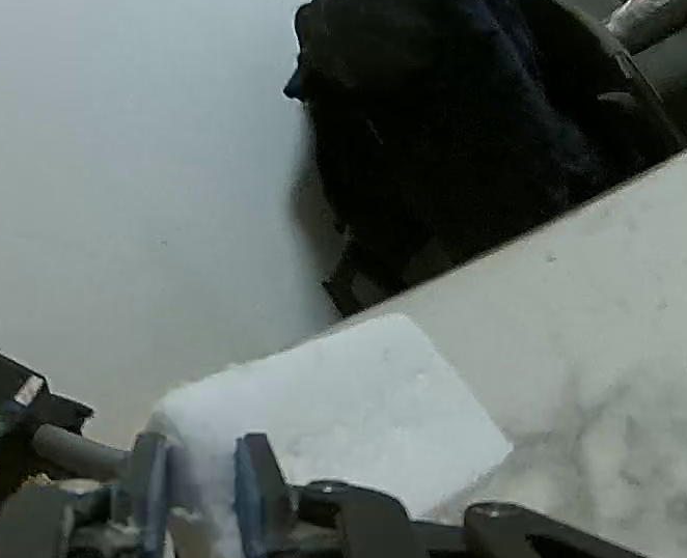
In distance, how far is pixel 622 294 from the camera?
1.091 feet

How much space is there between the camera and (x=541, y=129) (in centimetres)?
100.7

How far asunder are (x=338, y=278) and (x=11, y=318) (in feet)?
1.600

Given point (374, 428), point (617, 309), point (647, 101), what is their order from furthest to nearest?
point (647, 101) > point (617, 309) > point (374, 428)

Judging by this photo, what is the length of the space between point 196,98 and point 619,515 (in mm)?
1118

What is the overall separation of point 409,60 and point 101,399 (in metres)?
0.614

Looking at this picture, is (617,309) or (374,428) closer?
(374,428)

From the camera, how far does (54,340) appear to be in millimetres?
968

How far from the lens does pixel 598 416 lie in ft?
0.930

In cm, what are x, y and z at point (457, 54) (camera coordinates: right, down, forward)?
(15.6, -29.3, 98.7)

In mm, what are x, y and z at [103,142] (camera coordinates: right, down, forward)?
(-354, -205, 1102)

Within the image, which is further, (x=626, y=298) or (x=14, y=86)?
(x=14, y=86)

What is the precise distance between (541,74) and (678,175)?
73.2 centimetres

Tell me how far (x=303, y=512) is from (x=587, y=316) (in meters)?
0.262

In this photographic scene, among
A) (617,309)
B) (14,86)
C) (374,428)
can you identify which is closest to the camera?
(374,428)

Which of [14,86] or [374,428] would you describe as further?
[14,86]

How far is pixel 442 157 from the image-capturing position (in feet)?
3.476

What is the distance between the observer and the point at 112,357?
1015mm

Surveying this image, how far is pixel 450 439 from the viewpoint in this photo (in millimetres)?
166

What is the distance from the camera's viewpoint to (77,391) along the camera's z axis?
968 millimetres

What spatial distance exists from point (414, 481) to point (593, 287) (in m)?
0.226

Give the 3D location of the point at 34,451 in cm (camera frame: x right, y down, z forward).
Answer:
(-27.3, 15.8, 64.4)

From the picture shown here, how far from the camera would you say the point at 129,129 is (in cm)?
113.8
